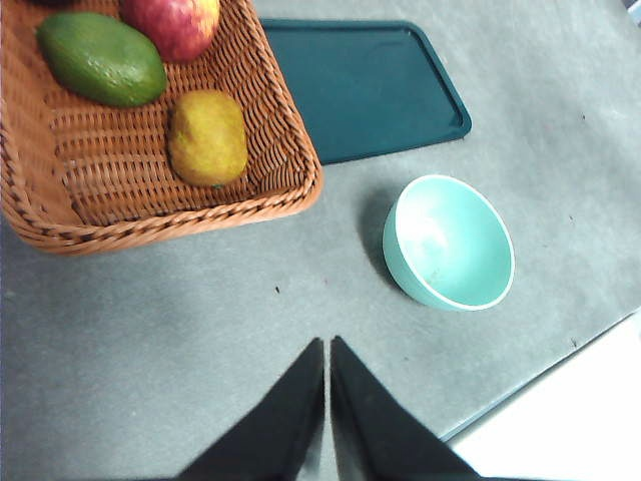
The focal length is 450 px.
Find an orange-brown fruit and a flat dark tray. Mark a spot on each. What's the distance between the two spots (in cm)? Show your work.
Orange-brown fruit: at (207, 136), depth ≈ 31.3 cm
Flat dark tray: at (361, 84), depth ≈ 47.8 cm
Offset across the image ≈ 14.9 cm
Depth offset = 47.8 − 31.3 = 16.5 cm
Distance = √(offset across the image² + depth offset²) = √(14.9² + 16.5²) = 22.2 cm
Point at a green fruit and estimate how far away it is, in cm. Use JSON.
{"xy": [103, 59], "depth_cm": 30.0}
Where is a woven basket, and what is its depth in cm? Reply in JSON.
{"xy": [60, 170], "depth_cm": 30.3}
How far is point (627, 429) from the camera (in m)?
0.451
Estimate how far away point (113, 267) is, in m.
0.308
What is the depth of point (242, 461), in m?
0.070
